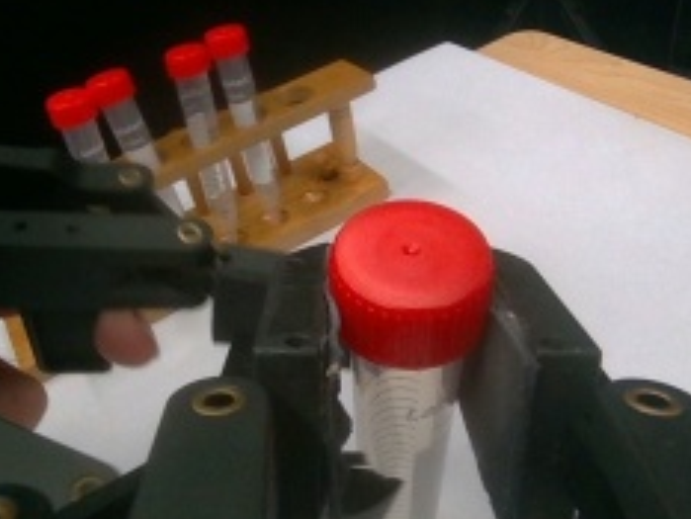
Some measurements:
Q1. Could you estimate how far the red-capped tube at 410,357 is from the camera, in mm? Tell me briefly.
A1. The z-distance from the camera to the red-capped tube at 410,357 is 72 mm.

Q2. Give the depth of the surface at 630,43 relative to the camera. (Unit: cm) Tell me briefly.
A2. Relative to the camera, the surface at 630,43 sits at a depth of 145.3 cm.

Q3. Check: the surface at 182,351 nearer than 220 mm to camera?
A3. No.

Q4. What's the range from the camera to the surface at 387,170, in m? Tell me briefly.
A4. Along the camera's viewing axis, the surface at 387,170 is 0.445 m out.

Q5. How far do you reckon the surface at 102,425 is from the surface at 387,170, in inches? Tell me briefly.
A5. The surface at 102,425 and the surface at 387,170 are 9.6 in apart.

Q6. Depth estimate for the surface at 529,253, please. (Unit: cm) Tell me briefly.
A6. The camera sees the surface at 529,253 at a depth of 36.3 cm.

